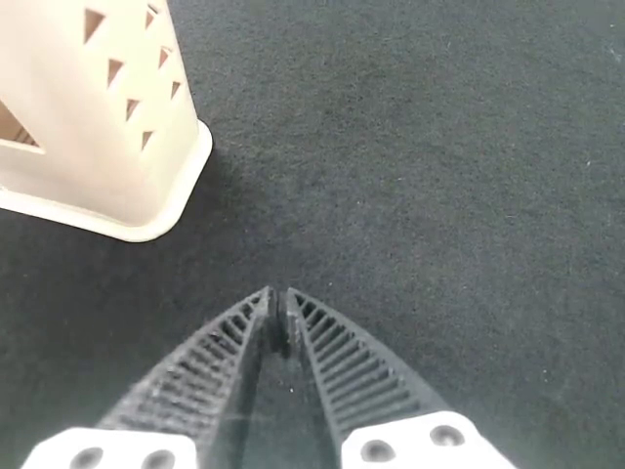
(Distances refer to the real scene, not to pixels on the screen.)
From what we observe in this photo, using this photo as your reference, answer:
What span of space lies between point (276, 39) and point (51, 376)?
0.626 ft

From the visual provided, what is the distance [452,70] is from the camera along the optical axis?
0.762 ft

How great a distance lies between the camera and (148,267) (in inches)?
7.06

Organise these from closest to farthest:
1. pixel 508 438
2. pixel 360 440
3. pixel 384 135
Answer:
pixel 360 440 → pixel 508 438 → pixel 384 135

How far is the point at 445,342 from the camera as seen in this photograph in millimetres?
168

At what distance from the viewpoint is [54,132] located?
0.439 feet

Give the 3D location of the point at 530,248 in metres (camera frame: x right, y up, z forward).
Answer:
(0.094, -0.009, 0.186)

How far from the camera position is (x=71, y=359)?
0.534 ft

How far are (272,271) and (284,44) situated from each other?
0.428ft

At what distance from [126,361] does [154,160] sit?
0.075 meters

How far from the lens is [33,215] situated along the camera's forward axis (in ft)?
0.618

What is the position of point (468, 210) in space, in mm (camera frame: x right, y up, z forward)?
(70, 7, 194)

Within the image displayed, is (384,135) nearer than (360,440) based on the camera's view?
No

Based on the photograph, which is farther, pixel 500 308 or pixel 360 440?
pixel 500 308

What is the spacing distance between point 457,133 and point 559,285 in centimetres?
8.2

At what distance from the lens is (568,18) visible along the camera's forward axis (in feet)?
0.830

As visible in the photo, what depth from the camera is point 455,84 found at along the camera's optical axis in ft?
0.748

